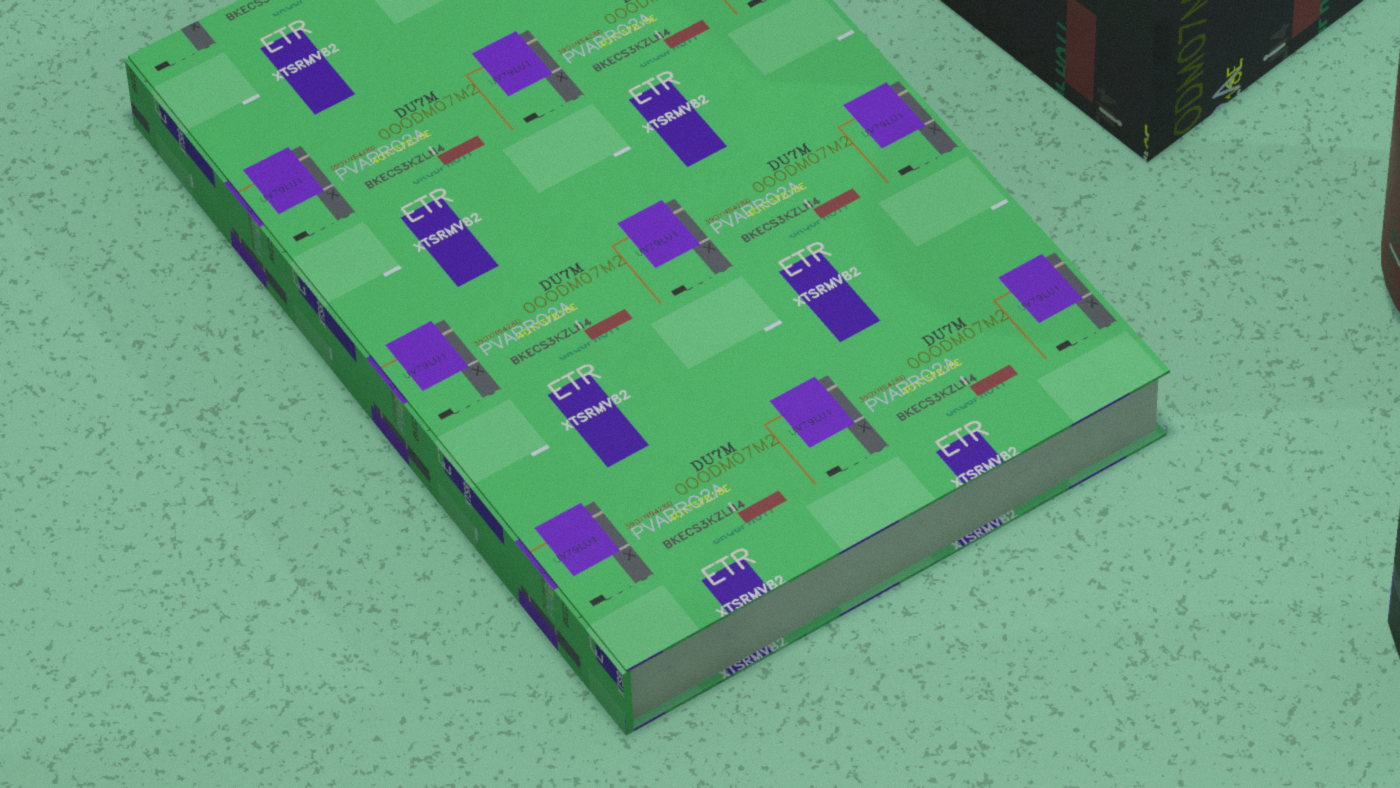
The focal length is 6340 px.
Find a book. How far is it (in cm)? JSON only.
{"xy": [654, 302], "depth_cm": 140.2}
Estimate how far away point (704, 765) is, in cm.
135.4
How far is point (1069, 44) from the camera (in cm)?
145.0
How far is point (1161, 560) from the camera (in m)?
1.385
